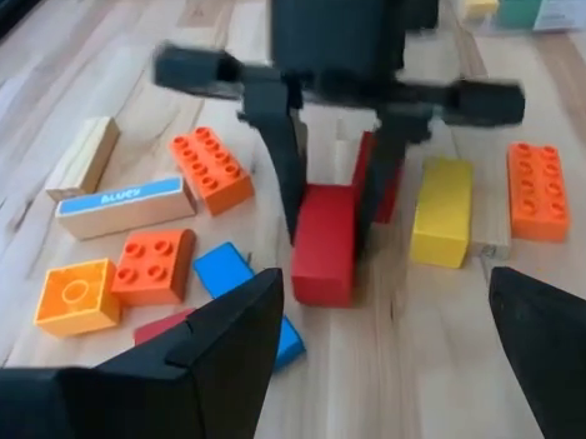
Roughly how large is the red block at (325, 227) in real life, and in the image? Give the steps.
Real size ≈ 6.5 cm
Edge pixels: (320, 305), (328, 185)
Apparent size = √((328 − 320)² + (305 − 185)²) = 120 px
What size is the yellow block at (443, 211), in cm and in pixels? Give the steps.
Real size ≈ 6.5 cm
Edge pixels: (437, 264), (450, 158)
Apparent size = √((450 − 437)² + (264 − 158)²) = 107 px
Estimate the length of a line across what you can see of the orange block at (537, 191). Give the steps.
Real size ≈ 3.2 cm
Edge pixels: (510, 194), (565, 190)
Apparent size = √((565 − 510)² + (194 − 190)²) = 55 px
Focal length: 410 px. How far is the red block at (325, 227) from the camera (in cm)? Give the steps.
Depth = focal length × real size / apparent size = 410 × 6.5 / 120 = 22.2 cm
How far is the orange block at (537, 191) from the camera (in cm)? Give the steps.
Depth = focal length × real size / apparent size = 410 × 3.2 / 55 = 23.9 cm
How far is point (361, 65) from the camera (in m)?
0.153
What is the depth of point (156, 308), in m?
0.226
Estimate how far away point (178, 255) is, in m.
0.228
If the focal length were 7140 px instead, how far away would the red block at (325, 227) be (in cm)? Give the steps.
Depth = focal length × real size / apparent size = 7140 × 6.5 / 120 = 386.8 cm
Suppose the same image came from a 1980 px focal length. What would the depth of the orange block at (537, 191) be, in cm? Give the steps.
Depth = focal length × real size / apparent size = 1980 × 3.2 / 55 = 115.2 cm
